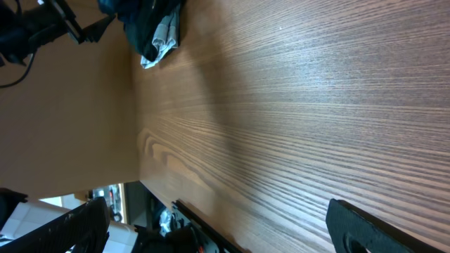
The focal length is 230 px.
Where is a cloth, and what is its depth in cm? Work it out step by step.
Location: (164, 41)
Edge pixels: (154, 33), (178, 44)
Apparent size = √((178 - 154)² + (44 - 33)²) = 26 px
Actual size ≈ 5.4 cm
Distance = focal length · actual size / apparent size = 230 · 5.4 / 26 = 47.8 cm
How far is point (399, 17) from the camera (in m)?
0.193
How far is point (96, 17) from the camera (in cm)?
83.4
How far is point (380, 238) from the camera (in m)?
0.065
